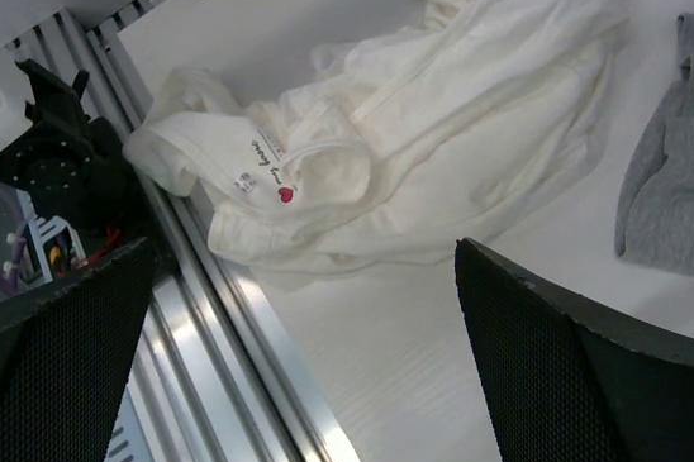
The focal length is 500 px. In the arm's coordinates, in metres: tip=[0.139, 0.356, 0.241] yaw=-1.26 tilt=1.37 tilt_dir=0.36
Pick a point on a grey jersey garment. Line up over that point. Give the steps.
Grey jersey garment: pixel (666, 223)
Spot straight below the gripper: (389, 360)
Gap right in the image ≈ 0.193 m
Gap up in the image ≈ 0.077 m
Image right, in the arm's axes = (cos(yaw), sin(yaw)) = (cos(-1.26), sin(-1.26)) = (0.306, -0.952)
Image up, in the arm's axes = (-sin(yaw), cos(yaw)) = (0.952, 0.306)
Move = gap right · image right + gap up · image up = 0.193 · (0.306, -0.952) + 0.077 · (0.952, 0.306) = (0.132, -0.160) m
Goal = tip + move = (0.139, 0.356) + (0.132, -0.160) = (0.271, 0.196) m
Distance to move = √(0.132² + (-0.160)²) = 0.207 m
Already lined up (within 0.02 m)? 0.207 ≥ 0.02, so no
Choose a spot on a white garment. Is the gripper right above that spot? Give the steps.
White garment: pixel (431, 134)
Spot straight below the gripper: (389, 360)
Gap right in the image ≈ 0.047 m
Gap up in the image ≈ 0.142 m
Image right, in the arm's axes = (cos(yaw), sin(yaw)) = (cos(-1.26), sin(-1.26)) = (0.306, -0.952)
Image up, in the arm's axes = (-sin(yaw), cos(yaw)) = (0.952, 0.306)
Move = gap right · image right + gap up · image up = 0.047 · (0.306, -0.952) + 0.142 · (0.952, 0.306) = (0.150, -0.001) m
Goal = tip + move = (0.139, 0.356) + (0.150, -0.001) = (0.289, 0.355) m
Distance to move = √(0.150² + (-0.001)²) = 0.150 m
Lined up (within 0.02 m)? 0.150 ≥ 0.02, so no
